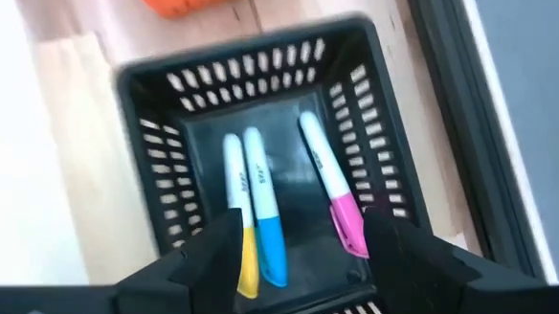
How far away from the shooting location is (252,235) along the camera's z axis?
16.5 cm

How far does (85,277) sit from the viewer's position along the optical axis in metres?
0.166

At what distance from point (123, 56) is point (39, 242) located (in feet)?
0.371

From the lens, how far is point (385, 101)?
0.451 ft

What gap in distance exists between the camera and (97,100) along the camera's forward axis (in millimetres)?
173

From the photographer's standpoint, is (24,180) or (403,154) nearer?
(403,154)

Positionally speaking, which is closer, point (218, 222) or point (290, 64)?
point (218, 222)

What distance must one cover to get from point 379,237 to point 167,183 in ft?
0.310

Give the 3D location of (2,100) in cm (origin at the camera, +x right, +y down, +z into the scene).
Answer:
(-15.3, -3.1, 16.8)

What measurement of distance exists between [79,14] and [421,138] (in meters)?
0.215

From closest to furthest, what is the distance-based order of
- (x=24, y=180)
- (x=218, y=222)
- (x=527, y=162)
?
(x=218, y=222) < (x=24, y=180) < (x=527, y=162)

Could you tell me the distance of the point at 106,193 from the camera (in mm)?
170

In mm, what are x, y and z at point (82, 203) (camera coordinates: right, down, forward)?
(-109, 26, 168)

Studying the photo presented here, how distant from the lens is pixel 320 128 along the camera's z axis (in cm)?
17.7

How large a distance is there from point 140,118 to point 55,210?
88 mm

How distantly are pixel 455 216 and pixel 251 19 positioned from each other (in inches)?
6.81

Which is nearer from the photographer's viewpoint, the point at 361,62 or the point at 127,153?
the point at 361,62

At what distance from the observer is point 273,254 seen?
0.542 ft

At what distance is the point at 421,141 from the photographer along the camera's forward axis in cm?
19.3

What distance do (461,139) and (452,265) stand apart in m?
0.142

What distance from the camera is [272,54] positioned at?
0.141m

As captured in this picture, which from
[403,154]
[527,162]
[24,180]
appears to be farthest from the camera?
[527,162]

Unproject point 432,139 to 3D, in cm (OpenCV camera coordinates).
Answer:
(9.5, -1.1, 19.4)
